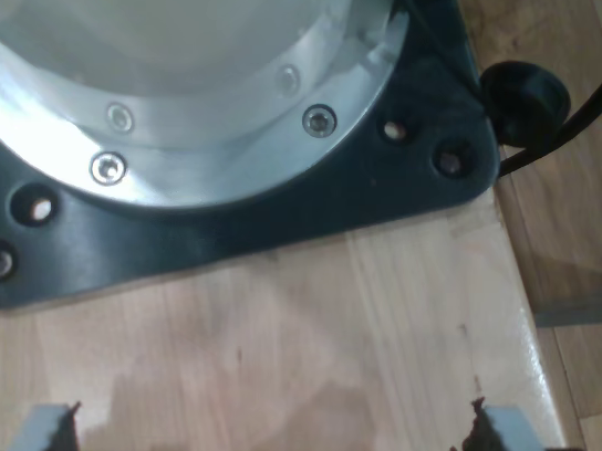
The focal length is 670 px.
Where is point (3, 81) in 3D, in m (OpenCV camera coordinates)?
(-0.073, -0.036, 0.168)

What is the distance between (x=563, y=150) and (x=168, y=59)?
2.868 ft

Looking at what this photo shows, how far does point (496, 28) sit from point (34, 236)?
0.905m

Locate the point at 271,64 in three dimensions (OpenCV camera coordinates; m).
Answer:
(-0.007, -0.036, 0.151)

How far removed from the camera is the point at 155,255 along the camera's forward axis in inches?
6.81

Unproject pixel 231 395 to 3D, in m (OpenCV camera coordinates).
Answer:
(-0.018, 0.043, 0.171)

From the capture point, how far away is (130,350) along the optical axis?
173 millimetres

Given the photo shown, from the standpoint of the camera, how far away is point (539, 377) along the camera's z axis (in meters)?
0.175

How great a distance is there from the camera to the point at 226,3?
116 millimetres

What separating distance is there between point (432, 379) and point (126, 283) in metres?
0.083

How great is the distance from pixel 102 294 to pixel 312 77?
0.253 ft

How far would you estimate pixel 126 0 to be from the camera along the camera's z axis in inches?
4.19

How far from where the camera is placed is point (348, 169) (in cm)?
17.8

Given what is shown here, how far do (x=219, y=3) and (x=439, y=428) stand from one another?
0.382 ft

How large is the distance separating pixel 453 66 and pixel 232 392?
10.1 centimetres

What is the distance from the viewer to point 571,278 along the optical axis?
89.0cm

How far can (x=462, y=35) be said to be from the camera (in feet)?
0.610

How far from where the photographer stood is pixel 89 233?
173mm
